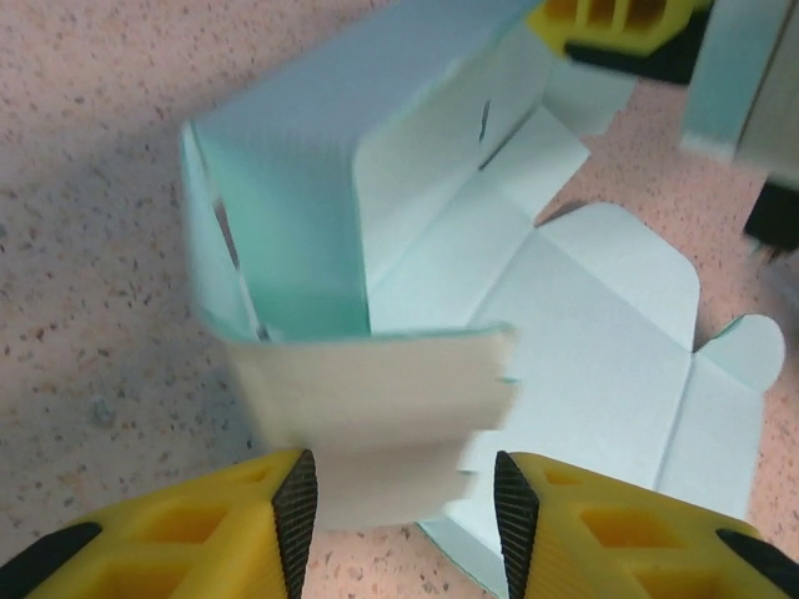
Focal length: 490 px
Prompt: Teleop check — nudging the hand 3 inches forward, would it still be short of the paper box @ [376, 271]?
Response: Yep.

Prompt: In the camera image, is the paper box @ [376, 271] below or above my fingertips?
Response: Above.

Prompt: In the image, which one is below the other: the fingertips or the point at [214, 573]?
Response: The point at [214, 573].

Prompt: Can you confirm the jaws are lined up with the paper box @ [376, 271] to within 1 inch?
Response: Yep.

